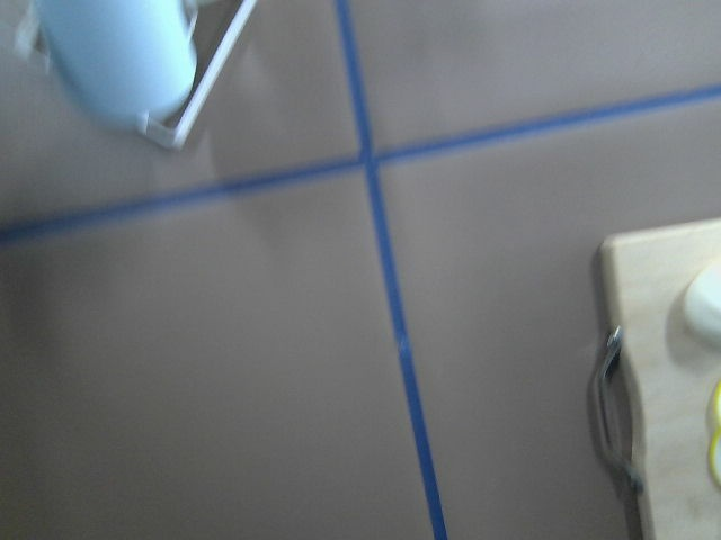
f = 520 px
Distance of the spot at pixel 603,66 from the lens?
0.378 meters
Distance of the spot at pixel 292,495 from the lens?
0.385 meters
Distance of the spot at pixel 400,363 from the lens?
0.383 meters
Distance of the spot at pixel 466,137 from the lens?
0.380 meters
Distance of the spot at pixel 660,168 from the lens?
0.379 meters
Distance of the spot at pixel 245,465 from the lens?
0.385 meters
